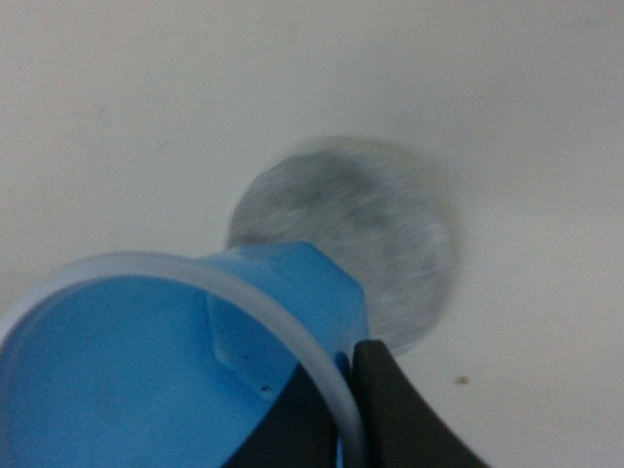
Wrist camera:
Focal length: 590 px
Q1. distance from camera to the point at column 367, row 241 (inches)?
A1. 9.0 in

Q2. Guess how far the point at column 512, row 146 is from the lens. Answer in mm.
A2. 227 mm

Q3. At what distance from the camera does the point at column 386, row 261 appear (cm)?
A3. 22.9 cm

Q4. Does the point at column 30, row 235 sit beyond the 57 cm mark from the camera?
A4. no

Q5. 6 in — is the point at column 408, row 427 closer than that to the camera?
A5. yes

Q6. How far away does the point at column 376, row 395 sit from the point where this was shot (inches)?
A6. 3.7 in

